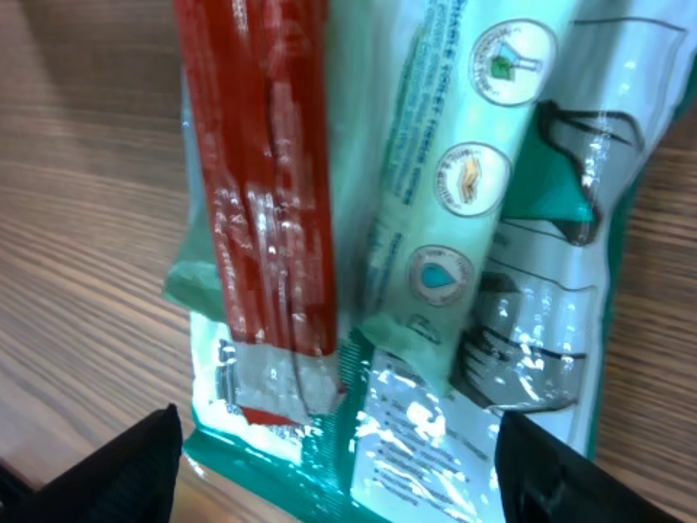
In the depth comparison of pixel 397,86 and pixel 614,295, the closer one is pixel 397,86.
The distance of pixel 614,295 from pixel 397,86 is about 7.2 cm.
In this photo, of pixel 365,472 and pixel 519,39, the one closer to the camera is pixel 519,39.
The scene depth at pixel 523,432 is 8.3 cm.
Seen from the camera, of pixel 103,342 and pixel 442,38 the further one is pixel 103,342.
